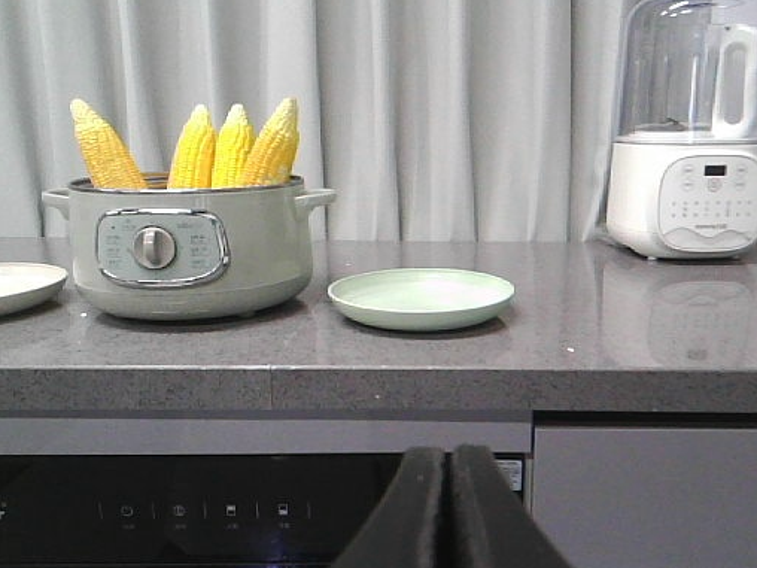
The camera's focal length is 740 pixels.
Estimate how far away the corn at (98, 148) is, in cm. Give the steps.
True size: about 4.1 cm
Edges: (84, 156), (120, 138)
Size in pixels = sqrt((120 - 84)^2 + (156 - 138)^2) = 40 px
Distance = focal length * true size / size in pixels = 740 * 4.1 / 40 = 75.8 cm
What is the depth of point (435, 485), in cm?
10.1
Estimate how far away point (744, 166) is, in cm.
100.7
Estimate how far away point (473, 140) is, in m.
1.206
